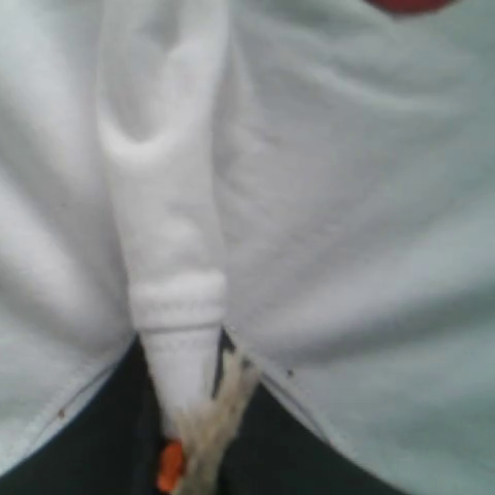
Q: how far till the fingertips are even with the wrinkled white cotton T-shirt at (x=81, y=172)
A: 0.005 m.
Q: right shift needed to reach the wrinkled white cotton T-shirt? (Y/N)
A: N.
